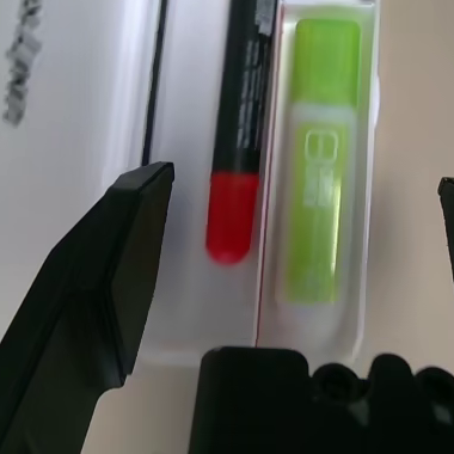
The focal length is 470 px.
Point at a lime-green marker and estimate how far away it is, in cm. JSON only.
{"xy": [317, 215], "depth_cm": 16.6}
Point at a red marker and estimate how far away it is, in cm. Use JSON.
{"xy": [234, 184], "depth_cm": 16.7}
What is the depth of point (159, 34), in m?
0.19
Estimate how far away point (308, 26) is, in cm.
17.9
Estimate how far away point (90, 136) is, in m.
0.16
